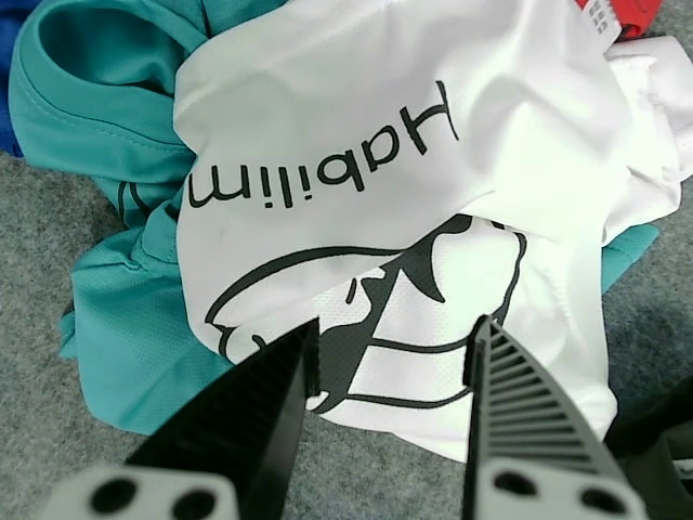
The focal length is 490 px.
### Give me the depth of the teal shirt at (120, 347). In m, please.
0.176 m

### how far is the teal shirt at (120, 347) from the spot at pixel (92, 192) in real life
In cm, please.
6.6 cm

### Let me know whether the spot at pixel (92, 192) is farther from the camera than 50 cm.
no

